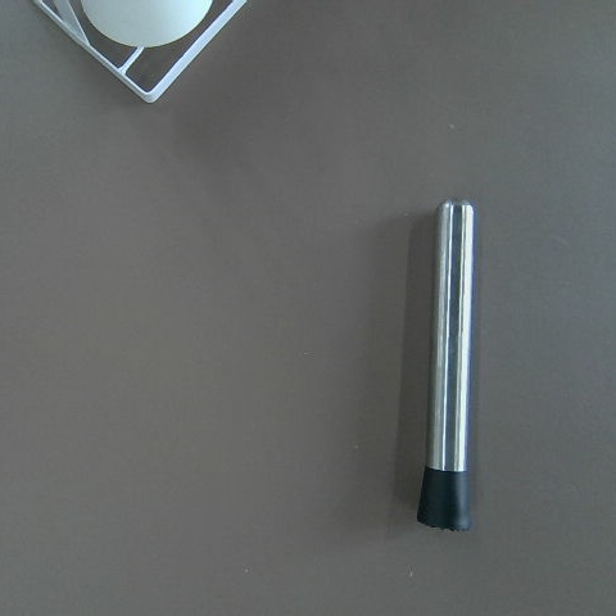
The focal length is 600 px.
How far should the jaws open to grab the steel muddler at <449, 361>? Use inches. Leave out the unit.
1.0
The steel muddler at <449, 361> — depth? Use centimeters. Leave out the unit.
38.1
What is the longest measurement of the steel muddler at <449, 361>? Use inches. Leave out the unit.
8.3
